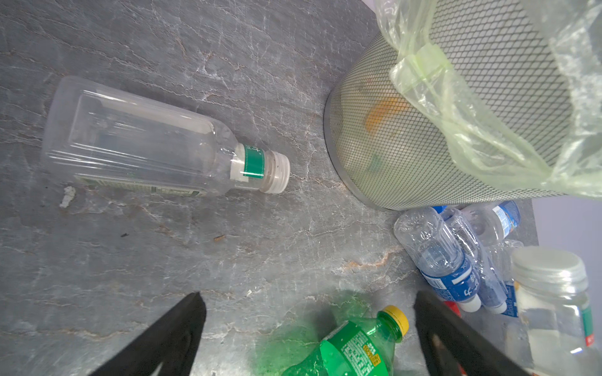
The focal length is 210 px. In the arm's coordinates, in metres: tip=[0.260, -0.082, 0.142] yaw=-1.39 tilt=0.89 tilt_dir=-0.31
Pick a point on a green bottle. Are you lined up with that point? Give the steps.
Green bottle: at (355, 345)
Spot straight below the gripper: (234, 279)
Gap right in the picture ≈ 0.104 m
Gap up in the picture ≈ -0.057 m
Picture right, in the arm's axes = (cos(yaw), sin(yaw)) = (cos(-1.39), sin(-1.39)) = (0.180, -0.984)
Picture up, in the arm's axes = (-sin(yaw), cos(yaw)) = (0.984, 0.180)
Move = gap right × picture right + gap up × picture up = 0.104 × (0.180, -0.984) + (-0.057) × (0.984, 0.180) = (-0.037, -0.113) m
Goal = tip + move = (0.260, -0.082) + (-0.037, -0.113) = (0.223, -0.195) m
Distance to move = √((-0.037)² + (-0.113)²) = 0.119 m
Lined up (within 0.02 m)? 0.119 ≥ 0.02, so no
